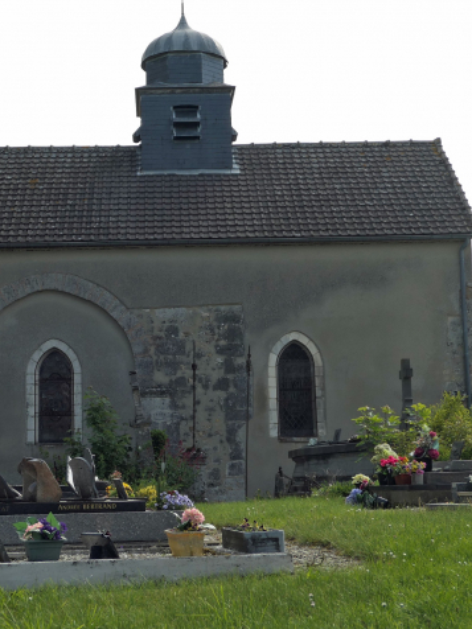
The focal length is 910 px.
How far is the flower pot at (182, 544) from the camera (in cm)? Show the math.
Opposite edges: (168, 542), (203, 542)
True size ~ 33.4 cm
Size in the image = 203 - 168 = 35 px
Depth = focal length * true size / size in the image = 910 * 33.4 / 35 = 868.4 cm
